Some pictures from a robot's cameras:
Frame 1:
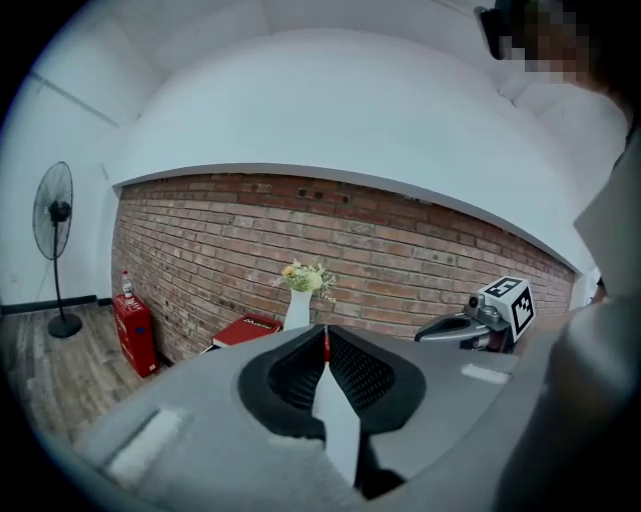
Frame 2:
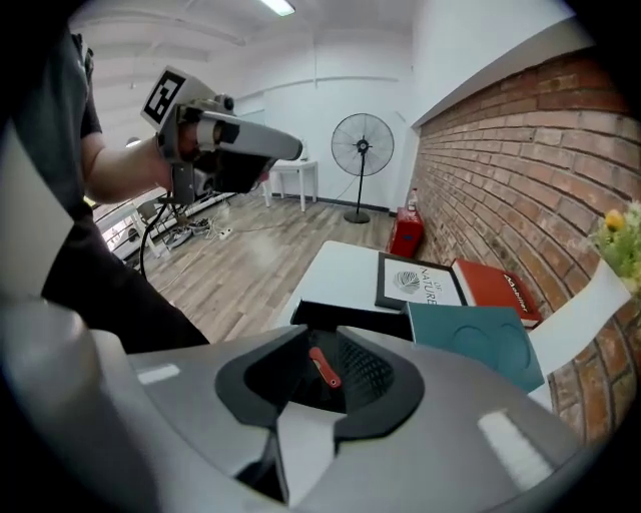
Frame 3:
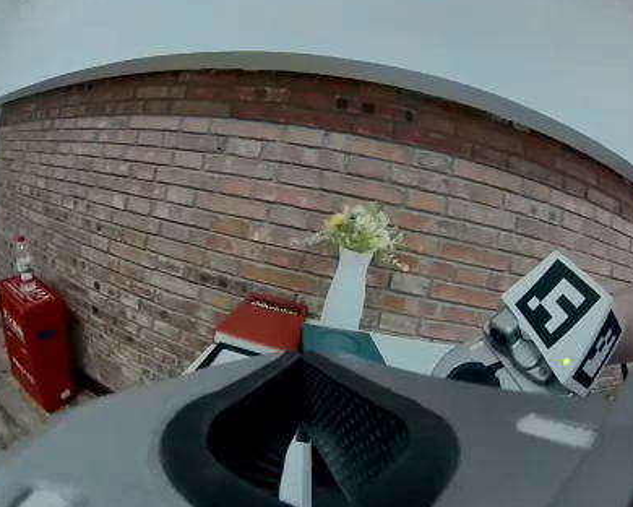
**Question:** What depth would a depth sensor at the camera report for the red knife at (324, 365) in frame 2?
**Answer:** From the look of it, the red knife at (324, 365) in frame 2 is 6.8 inches from the camera.

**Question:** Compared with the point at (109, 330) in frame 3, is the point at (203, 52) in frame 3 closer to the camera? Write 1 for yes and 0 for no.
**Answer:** 1

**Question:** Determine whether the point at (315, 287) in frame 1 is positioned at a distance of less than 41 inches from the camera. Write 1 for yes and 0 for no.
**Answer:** 1

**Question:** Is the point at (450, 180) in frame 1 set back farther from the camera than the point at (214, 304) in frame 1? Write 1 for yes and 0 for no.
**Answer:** 0

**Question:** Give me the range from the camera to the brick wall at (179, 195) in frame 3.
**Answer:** The scene depth at the brick wall at (179, 195) in frame 3 is 27.2 inches.

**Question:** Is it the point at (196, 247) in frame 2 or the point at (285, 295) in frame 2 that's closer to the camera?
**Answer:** Measured from the camera, the closer of the point at (196, 247) in frame 2 and the point at (285, 295) in frame 2 is the point at (285, 295) in frame 2.

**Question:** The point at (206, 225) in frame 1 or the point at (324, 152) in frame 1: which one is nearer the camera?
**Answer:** Comparing the point at (206, 225) in frame 1 with the point at (324, 152) in frame 1, the nearer to the camera is the point at (324, 152) in frame 1.

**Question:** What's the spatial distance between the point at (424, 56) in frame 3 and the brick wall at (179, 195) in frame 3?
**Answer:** The 3D distance between the point at (424, 56) in frame 3 and the brick wall at (179, 195) in frame 3 comes to 31.2 inches.

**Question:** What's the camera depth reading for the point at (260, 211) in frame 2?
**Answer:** The estimated depth of the point at (260, 211) in frame 2 from the camera is 93.9 inches.

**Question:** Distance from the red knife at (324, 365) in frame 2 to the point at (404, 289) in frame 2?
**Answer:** The segment joining the point at (404, 289) in frame 2 and the red knife at (324, 365) in frame 2 has a length of 8.0 inches.

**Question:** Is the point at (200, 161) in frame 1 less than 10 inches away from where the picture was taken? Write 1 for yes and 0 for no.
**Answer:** 0

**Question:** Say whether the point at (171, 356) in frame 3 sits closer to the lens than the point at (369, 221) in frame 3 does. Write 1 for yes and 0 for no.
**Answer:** 0

